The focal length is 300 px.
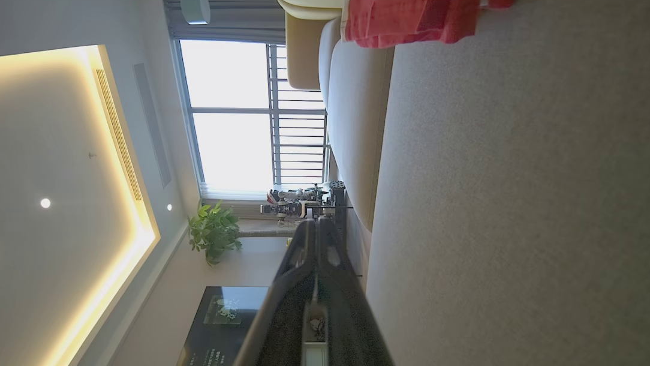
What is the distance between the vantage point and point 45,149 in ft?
7.410

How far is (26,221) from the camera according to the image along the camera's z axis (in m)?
2.051

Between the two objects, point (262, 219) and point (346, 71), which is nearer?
point (346, 71)

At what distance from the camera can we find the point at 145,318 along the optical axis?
301.4cm

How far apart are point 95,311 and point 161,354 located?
79.7 centimetres

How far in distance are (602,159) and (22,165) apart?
3.048 meters

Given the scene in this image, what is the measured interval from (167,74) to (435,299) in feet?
14.277

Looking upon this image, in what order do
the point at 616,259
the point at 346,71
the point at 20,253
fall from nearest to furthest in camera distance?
1. the point at 616,259
2. the point at 346,71
3. the point at 20,253

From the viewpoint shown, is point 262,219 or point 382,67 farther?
point 262,219

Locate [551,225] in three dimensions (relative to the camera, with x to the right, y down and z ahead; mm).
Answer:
(113, 21, 148)

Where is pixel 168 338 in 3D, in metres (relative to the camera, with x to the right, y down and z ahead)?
(-1.594, 1.575, 2.811)

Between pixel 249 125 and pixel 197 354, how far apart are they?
3013mm

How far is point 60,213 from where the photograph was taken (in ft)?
7.844

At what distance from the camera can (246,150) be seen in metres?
4.528

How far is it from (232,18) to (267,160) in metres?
1.935

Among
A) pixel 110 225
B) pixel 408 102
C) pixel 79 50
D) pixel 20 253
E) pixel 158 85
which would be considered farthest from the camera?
pixel 158 85

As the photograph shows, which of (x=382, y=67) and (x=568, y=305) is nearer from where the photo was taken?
(x=568, y=305)

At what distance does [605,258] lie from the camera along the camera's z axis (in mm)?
124

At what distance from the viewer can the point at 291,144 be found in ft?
14.741

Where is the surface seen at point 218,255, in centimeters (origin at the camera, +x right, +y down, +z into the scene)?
(-142.6, 97.7, 383.9)

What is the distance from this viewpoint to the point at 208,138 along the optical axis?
4.415m

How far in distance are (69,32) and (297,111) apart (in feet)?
8.497

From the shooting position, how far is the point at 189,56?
12.783 ft
